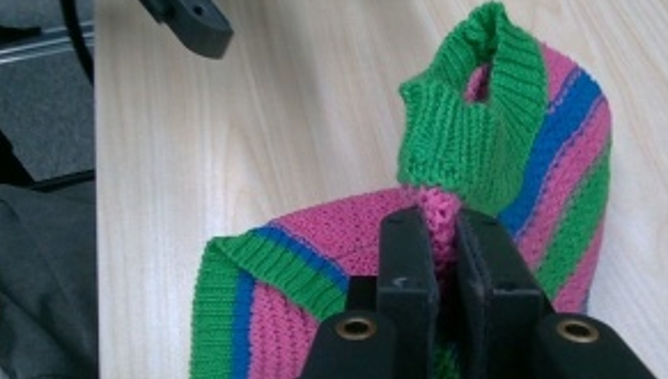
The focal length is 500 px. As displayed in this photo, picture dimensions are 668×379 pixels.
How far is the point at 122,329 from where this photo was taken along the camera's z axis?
21.4cm

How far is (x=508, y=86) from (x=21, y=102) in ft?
4.331

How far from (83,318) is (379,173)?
0.713 feet

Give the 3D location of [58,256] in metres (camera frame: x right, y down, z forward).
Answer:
(-0.178, 0.044, 0.341)

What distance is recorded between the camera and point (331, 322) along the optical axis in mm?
74

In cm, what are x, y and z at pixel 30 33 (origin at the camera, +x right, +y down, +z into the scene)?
(-73.8, -38.1, 131.9)

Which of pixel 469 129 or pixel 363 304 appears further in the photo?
pixel 469 129

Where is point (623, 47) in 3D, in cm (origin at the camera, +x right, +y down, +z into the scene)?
(15.4, -7.6, 25.3)

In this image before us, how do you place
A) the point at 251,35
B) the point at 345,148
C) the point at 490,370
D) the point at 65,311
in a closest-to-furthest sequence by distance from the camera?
the point at 490,370 < the point at 345,148 < the point at 251,35 < the point at 65,311

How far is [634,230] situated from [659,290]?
2.7 cm

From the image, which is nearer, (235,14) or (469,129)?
(469,129)

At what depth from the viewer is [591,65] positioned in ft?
0.820

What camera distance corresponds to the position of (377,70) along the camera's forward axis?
0.266 m

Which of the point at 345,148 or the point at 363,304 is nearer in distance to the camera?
the point at 363,304

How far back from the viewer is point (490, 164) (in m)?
0.141

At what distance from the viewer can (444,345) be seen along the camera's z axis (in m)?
0.094

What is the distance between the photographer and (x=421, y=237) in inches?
3.73

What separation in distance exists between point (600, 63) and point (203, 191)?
0.693 feet

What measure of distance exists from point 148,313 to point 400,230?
153 mm

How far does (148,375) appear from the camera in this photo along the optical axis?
8.00 inches

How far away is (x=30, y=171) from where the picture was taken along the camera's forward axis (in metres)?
1.128

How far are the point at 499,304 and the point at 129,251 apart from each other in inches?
7.71

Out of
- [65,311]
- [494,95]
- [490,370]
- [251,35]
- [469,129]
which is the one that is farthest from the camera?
[65,311]
